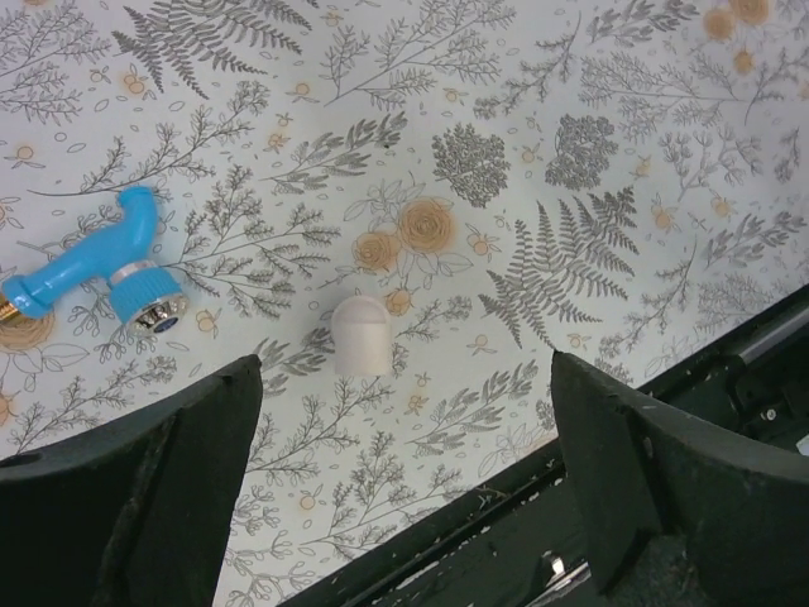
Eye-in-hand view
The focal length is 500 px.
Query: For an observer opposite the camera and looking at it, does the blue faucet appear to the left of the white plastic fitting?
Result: no
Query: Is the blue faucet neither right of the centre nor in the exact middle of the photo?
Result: yes
